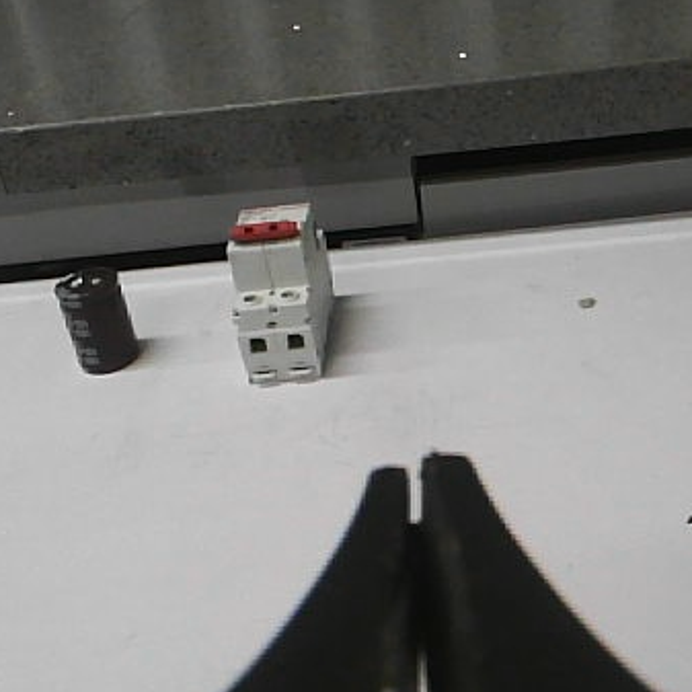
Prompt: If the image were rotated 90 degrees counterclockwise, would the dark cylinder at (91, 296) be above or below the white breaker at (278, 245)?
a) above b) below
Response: b

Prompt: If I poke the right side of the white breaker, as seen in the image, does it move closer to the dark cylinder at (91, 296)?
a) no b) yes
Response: b

